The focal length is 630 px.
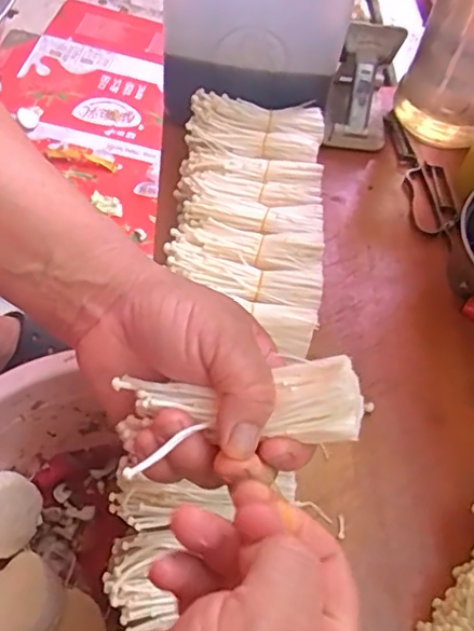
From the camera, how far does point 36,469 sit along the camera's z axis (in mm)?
675

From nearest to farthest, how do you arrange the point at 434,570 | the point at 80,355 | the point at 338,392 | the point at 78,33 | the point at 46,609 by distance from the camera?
the point at 338,392
the point at 80,355
the point at 434,570
the point at 46,609
the point at 78,33

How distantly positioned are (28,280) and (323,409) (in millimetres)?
148

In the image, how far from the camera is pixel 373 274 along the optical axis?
0.566m

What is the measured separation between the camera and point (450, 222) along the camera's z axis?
0.600m

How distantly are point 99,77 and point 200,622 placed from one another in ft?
3.446

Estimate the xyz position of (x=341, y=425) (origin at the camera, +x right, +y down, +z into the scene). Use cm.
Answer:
(4.2, 4.5, 26.7)

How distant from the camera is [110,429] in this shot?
698mm

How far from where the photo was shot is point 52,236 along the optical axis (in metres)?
0.285

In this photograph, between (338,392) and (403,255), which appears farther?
(403,255)

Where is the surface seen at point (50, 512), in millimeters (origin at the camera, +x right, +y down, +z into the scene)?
(-208, 218, 673)

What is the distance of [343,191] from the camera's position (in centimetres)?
62.1

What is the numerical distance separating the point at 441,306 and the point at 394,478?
0.161 metres

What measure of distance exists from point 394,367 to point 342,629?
0.316 meters

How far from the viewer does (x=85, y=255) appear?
0.287 metres

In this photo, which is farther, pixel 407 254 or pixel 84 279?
pixel 407 254

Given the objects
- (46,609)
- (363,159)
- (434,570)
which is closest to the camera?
(434,570)

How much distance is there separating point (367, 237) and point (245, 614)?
45.1 cm

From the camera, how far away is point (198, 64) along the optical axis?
57.3cm

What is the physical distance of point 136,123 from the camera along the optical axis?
3.327ft

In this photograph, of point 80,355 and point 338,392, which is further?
point 80,355

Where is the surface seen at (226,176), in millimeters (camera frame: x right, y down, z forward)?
(-12, -121, 545)

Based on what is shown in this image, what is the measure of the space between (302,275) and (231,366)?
0.798 ft
